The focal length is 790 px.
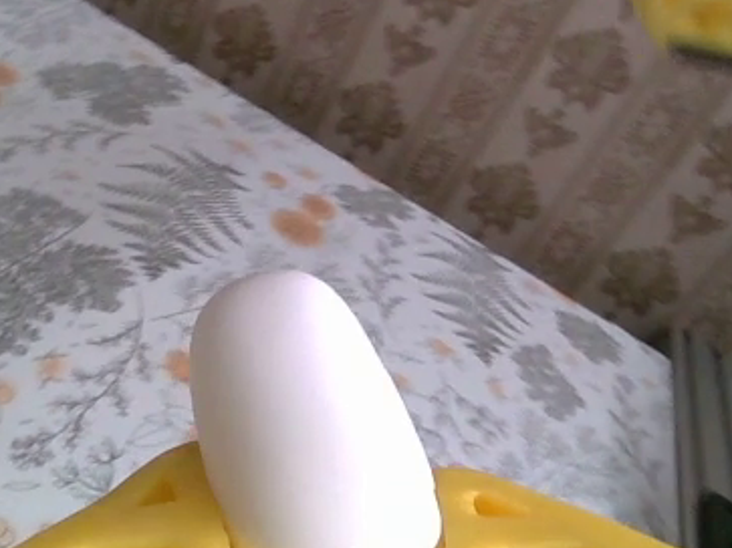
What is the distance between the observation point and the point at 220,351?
8.2cm

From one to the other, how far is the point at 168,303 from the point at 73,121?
0.18m

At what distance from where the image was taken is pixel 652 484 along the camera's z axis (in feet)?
1.72

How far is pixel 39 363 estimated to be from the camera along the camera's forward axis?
37.0cm

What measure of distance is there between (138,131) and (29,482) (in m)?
0.31

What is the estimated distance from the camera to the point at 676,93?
0.63 meters

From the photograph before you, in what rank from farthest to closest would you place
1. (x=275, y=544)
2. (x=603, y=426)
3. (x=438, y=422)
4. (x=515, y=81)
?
(x=515, y=81) → (x=603, y=426) → (x=438, y=422) → (x=275, y=544)

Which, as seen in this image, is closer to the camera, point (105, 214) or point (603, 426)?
point (105, 214)

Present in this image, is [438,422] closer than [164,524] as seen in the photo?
No

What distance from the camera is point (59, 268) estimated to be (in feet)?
1.38

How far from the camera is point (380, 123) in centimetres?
71.8

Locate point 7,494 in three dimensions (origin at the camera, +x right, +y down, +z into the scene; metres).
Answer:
(-0.145, 0.089, 0.316)

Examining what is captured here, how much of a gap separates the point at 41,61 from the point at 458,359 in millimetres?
379

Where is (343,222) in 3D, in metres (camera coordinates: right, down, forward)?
(-0.017, -0.040, 0.595)

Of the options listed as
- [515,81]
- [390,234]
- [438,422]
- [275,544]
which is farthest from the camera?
[515,81]

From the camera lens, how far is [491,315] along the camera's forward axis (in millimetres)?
591

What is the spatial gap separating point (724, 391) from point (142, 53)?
1.853ft

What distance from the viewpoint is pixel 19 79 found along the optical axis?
54.1 cm

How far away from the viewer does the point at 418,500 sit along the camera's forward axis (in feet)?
0.24

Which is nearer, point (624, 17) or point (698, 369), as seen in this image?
point (624, 17)

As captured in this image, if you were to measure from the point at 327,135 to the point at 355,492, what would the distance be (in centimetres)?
68.7

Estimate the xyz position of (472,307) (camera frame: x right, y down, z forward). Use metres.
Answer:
(0.078, 0.024, 0.587)

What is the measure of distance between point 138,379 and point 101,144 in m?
0.21
